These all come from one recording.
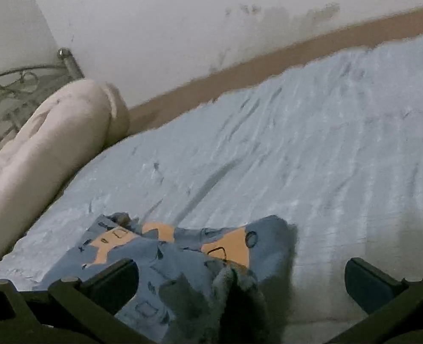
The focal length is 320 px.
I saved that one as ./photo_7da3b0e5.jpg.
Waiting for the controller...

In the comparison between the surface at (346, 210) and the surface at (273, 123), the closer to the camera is the surface at (346, 210).
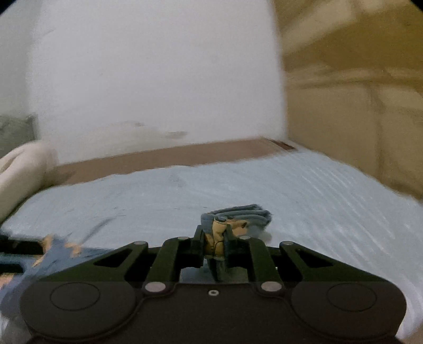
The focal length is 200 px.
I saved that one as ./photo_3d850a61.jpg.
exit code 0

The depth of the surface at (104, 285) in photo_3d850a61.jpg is 0.05 meters.
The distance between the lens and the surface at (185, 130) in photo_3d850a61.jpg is 1.42 meters.
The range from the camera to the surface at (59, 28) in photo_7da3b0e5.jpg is 1.76 meters.
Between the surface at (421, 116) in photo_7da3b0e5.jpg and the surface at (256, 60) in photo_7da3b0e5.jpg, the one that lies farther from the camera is the surface at (256, 60) in photo_7da3b0e5.jpg.
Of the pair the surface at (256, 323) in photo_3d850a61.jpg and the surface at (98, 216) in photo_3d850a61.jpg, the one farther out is the surface at (98, 216) in photo_3d850a61.jpg.
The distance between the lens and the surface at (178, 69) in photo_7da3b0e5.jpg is 1.62 meters.
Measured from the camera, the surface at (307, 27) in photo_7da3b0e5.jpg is 1.23 meters away.
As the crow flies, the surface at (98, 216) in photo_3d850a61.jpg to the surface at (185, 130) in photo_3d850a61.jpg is 1.11 meters.
